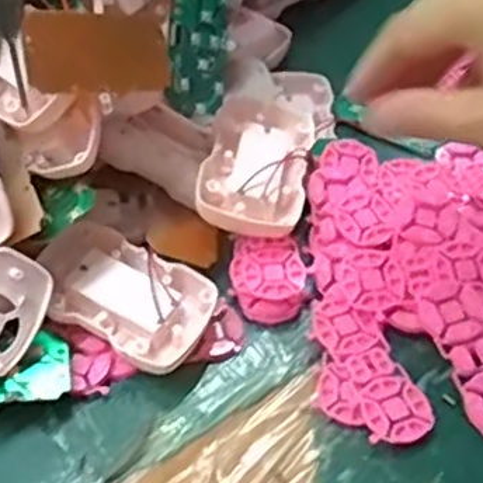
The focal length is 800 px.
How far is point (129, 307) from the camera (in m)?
0.387
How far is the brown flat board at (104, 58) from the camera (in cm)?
37.4
